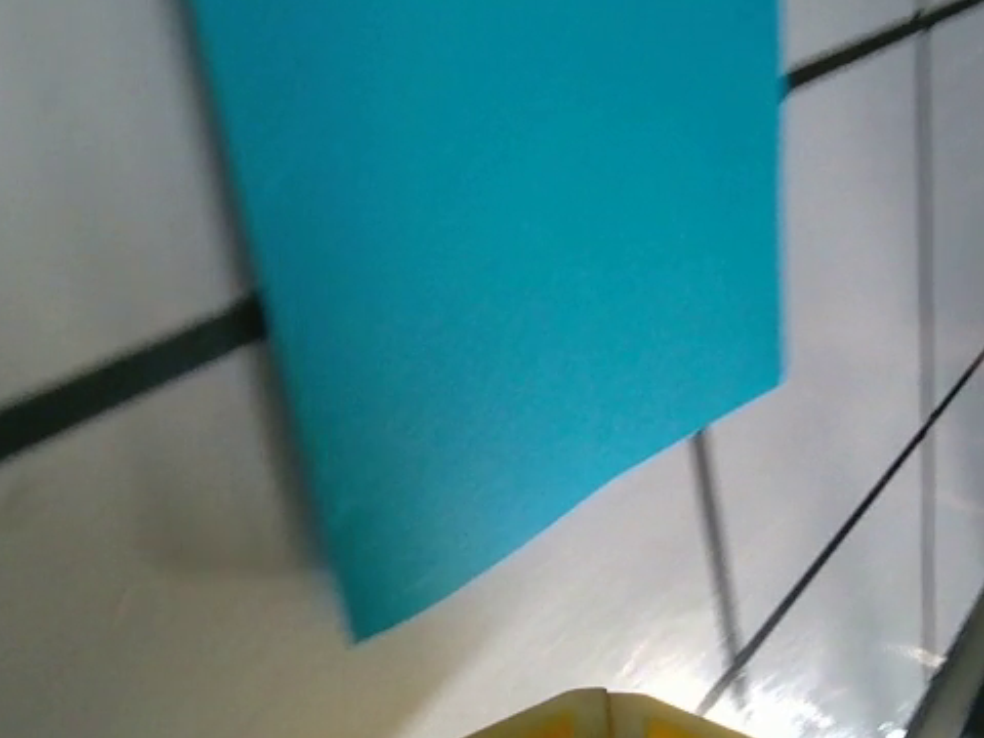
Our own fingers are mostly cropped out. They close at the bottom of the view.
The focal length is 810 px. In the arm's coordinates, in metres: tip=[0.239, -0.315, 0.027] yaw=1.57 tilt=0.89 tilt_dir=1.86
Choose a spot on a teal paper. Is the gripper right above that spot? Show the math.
Teal paper: pixel (501, 148)
Where the gripper would land: (481, 676)
Offset right in the image ≈ 0.004 m
Offset up in the image ≈ 0.066 m
Image right, in the arm's axes = (cos(yaw), sin(yaw)) = (cos(1.57), sin(1.57)) = (0.001, 1.000)
Image up, in the arm's axes = (-sin(yaw), cos(yaw)) = (-1.000, 0.001)
Move = offset right * image right + offset up * image up = 0.004 * (0.001, 1.000) + 0.066 * (-1.000, 0.001) = (-0.066, 0.004) m
Target = tip + move = (0.239, -0.315) + (-0.066, 0.004) = (0.173, -0.311) m
Distance to move = sqrt((-0.066)^2 + 0.004^2) = 0.066 m
Lined up (within 0.02 m)? 0.066 >= 0.02, so no
